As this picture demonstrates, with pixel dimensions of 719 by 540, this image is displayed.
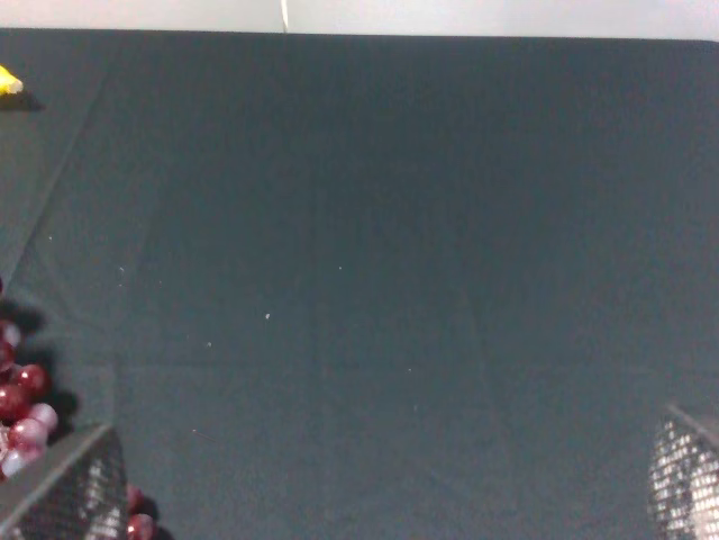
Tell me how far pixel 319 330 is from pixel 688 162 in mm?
329

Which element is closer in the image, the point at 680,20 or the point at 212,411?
the point at 212,411

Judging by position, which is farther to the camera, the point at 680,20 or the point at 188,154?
the point at 680,20

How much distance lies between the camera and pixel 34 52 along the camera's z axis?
2.077 ft

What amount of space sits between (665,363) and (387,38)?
40.1 cm

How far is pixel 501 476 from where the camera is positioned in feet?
1.230

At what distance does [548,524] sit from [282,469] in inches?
5.64

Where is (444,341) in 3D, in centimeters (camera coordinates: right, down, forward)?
(5.2, 4.4, 43.1)

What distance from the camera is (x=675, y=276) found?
1.538 feet

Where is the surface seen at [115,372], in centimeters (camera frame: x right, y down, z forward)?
(-14.8, 6.1, 41.4)

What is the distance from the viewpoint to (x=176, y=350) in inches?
16.72

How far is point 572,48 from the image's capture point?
0.652m

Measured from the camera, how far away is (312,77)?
617 mm

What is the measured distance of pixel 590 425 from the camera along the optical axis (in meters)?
0.395

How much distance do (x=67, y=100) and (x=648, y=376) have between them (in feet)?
1.642

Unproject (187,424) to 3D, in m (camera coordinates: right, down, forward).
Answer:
(-0.099, 0.088, 0.392)

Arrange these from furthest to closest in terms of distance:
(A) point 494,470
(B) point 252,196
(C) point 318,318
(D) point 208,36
(D) point 208,36, (B) point 252,196, (C) point 318,318, (A) point 494,470

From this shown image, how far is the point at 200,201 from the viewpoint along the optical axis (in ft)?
1.673

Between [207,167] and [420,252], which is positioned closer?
[420,252]

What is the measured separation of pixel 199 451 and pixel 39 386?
3.78 inches

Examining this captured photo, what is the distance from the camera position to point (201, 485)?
1.212 feet

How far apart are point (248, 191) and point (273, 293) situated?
0.332ft

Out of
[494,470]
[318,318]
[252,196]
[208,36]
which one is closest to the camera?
[494,470]
